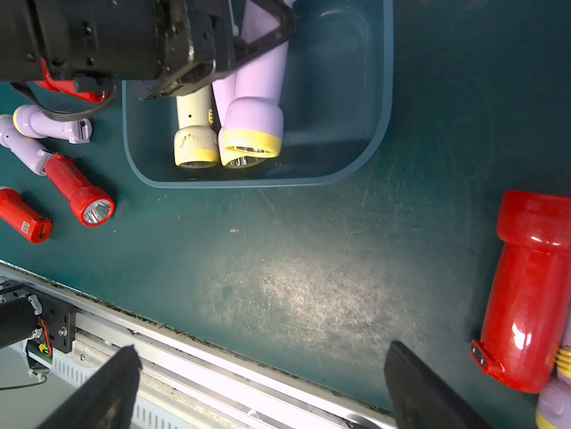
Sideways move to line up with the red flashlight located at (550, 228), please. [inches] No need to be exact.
7 in to the right
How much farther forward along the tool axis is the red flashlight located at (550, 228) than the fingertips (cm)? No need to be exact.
8 cm
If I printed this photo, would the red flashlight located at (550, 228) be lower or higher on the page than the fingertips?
higher
